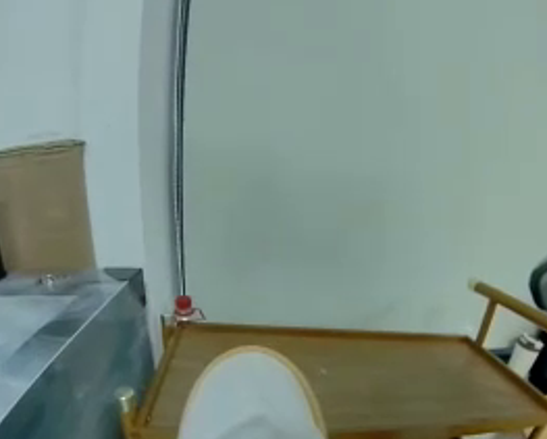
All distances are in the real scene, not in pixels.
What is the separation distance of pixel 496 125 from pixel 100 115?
2.811 feet

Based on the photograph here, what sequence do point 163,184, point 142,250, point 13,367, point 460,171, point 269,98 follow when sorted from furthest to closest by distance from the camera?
1. point 460,171
2. point 269,98
3. point 163,184
4. point 142,250
5. point 13,367

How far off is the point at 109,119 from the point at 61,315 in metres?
0.309

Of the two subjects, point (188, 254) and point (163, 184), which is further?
point (188, 254)

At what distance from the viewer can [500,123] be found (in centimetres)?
73.4

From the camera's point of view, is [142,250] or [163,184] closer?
[142,250]

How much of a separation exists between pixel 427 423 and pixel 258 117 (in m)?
0.622

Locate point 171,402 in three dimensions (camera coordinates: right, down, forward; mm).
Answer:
(-137, 230, 346)

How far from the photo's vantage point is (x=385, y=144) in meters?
0.709

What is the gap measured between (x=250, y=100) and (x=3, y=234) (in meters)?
0.524

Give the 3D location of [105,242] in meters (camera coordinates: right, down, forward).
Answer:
(-0.282, 0.026, 0.500)

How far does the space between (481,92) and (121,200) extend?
823mm

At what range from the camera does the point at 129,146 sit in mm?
484

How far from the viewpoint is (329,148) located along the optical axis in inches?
27.35

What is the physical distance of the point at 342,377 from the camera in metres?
0.445

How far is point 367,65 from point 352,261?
43.5 cm

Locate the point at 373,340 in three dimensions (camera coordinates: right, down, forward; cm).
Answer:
(20.5, 23.5, 58.2)

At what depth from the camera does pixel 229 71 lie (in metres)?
0.648

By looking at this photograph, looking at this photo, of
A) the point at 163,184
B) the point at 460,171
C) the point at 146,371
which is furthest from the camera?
the point at 460,171

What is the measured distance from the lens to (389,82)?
0.689m

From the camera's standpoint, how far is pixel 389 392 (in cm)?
40.9

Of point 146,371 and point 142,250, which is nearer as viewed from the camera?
point 146,371

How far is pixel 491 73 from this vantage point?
0.709 m
